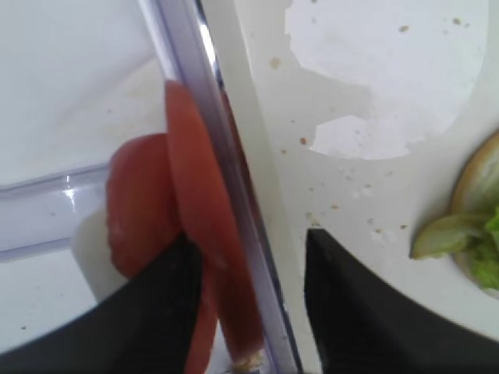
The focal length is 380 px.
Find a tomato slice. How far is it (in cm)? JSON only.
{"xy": [205, 209], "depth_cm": 9.4}
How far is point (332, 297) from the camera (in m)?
0.09
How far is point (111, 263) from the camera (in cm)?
10.9
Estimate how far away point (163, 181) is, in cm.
10.8
